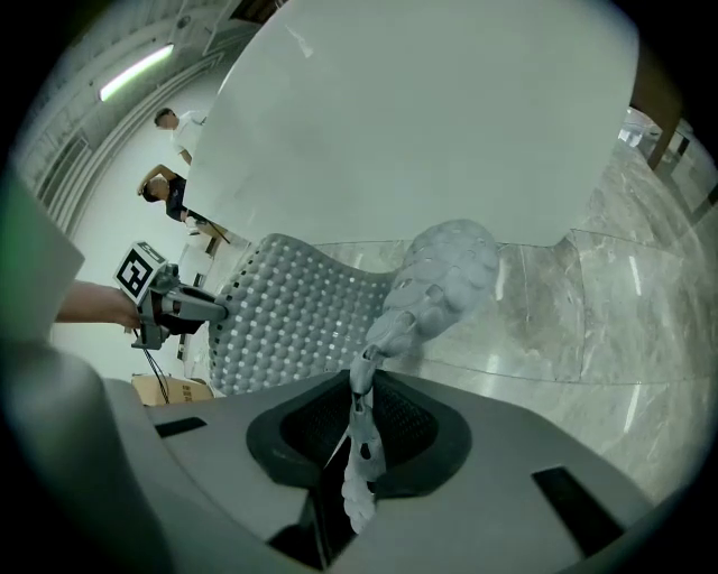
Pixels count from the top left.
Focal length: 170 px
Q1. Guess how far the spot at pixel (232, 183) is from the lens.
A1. 39.6 cm

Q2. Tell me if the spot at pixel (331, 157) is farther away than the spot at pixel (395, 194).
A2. no

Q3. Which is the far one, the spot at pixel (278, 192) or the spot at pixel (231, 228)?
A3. the spot at pixel (231, 228)

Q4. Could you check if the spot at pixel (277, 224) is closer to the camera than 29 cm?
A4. no

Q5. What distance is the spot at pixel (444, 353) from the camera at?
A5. 38.1 cm

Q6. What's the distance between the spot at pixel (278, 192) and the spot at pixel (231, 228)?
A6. 59.4 cm

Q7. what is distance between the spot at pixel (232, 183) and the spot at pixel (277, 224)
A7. 25.0 cm

